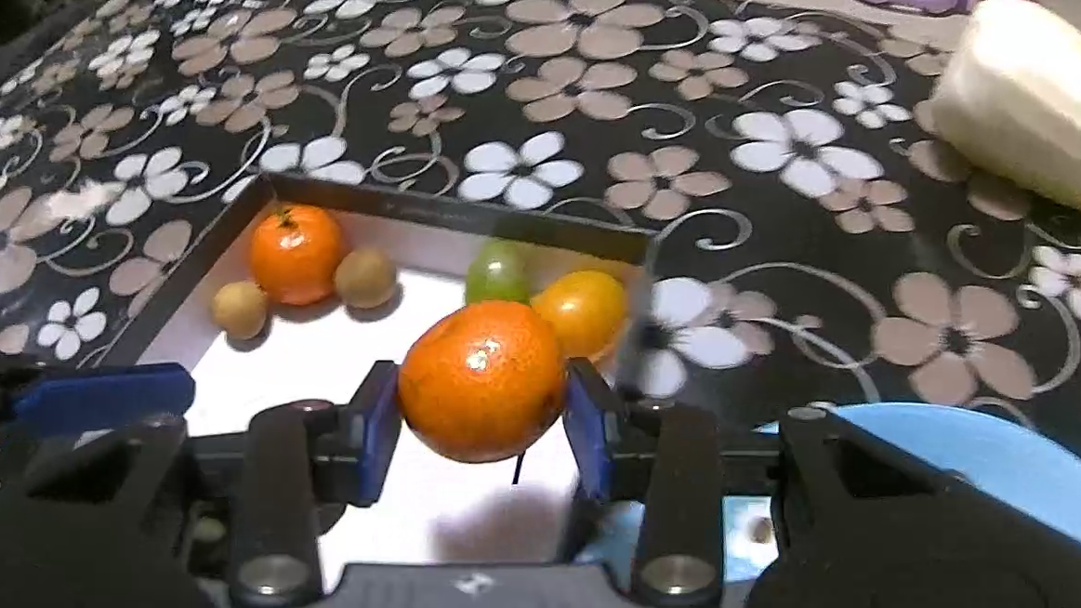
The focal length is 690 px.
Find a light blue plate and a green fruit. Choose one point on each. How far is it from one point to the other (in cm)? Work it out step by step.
Light blue plate: pixel (1025, 473), depth ≈ 15.2 cm
Green fruit: pixel (497, 273), depth ≈ 25.3 cm
Offset across the image ≈ 17.3 cm
Depth offset = 25.3 − 15.2 = 10.1 cm
Distance = √(offset across the image² + depth offset²) = √(17.3² + 10.1²) = 20.0 cm
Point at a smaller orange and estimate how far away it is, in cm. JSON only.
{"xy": [584, 310], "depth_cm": 23.0}
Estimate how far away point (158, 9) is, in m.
0.608
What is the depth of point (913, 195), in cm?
28.6
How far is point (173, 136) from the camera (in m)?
0.421
